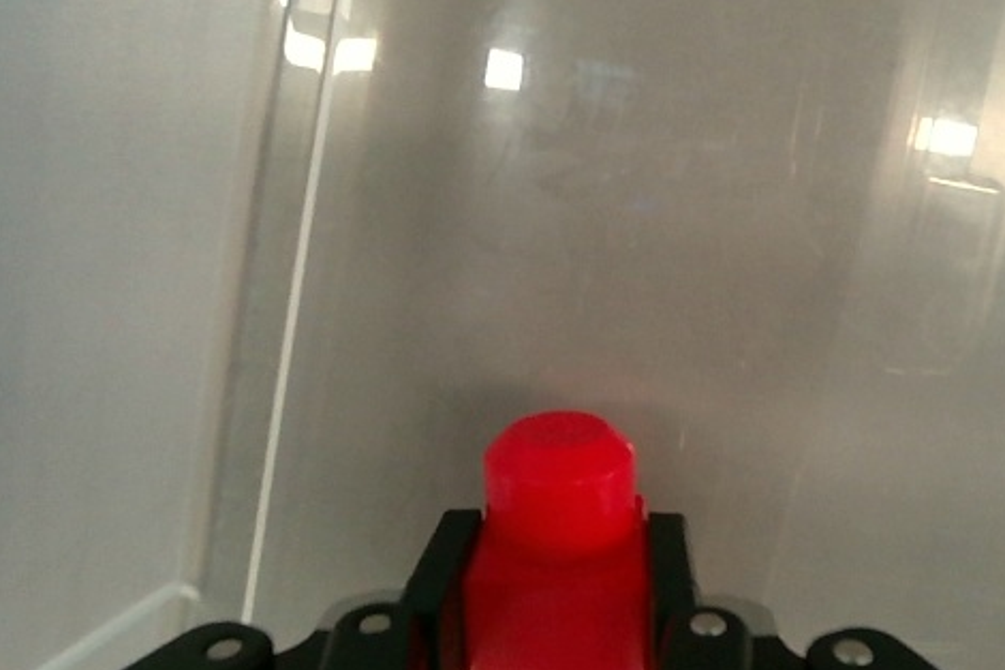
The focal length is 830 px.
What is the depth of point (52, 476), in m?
0.186
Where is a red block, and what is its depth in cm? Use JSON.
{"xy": [557, 613], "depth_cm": 13.4}
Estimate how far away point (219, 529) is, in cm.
18.4
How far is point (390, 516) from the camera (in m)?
0.178
